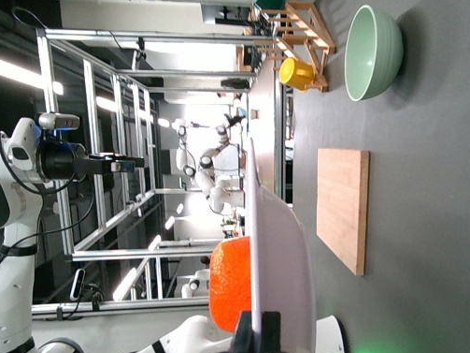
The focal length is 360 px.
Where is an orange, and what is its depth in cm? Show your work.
Location: (228, 284)
Edges: (229, 239), (229, 331)
Size in the image = 331 - 239 = 92 px
True size: about 5.5 cm
Depth = focal length * true size / size in the image = 360 * 5.5 / 92 = 21.5 cm
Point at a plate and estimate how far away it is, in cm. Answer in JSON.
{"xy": [283, 227], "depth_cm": 19.2}
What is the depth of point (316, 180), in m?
1.06
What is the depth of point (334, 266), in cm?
90.2
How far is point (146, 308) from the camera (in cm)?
145.3
